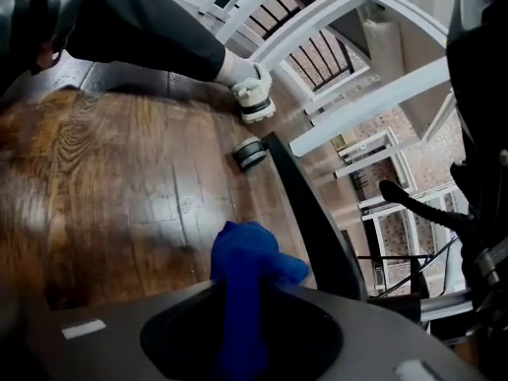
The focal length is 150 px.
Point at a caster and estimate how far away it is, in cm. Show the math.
Location: (251, 150)
Edges: (236, 160), (262, 144)
Apparent span = √((262 − 236)² + (160 − 144)²) = 31 px
True span ≈ 6.1 cm
Distance from the camera = focal length × true span / apparent span = 150 × 6.1 / 31 = 29.5 cm
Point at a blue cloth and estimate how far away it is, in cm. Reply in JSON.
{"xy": [246, 257], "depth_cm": 9.4}
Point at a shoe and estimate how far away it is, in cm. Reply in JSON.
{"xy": [253, 93], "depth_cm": 30.5}
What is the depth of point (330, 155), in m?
1.21
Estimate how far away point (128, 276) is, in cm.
13.6
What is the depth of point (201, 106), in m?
0.30
